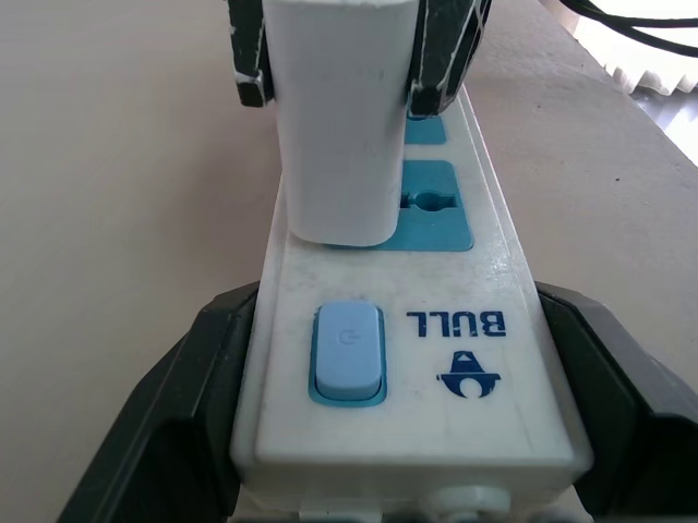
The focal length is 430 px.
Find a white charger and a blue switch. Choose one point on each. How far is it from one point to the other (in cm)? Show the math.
White charger: at (338, 120), depth ≈ 7.1 cm
Blue switch: at (350, 352), depth ≈ 7.6 cm
Offset across the image ≈ 3.9 cm
Depth offset = 7.6 − 7.1 = 0.5 cm
Total distance = √(offset across the image² + depth offset²) = √(3.9² + 0.5²) = 3.9 cm
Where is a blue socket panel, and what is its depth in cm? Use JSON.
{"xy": [437, 211], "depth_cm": 10.6}
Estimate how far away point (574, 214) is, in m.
0.158
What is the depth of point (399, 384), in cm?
7.6
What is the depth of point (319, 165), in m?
0.079
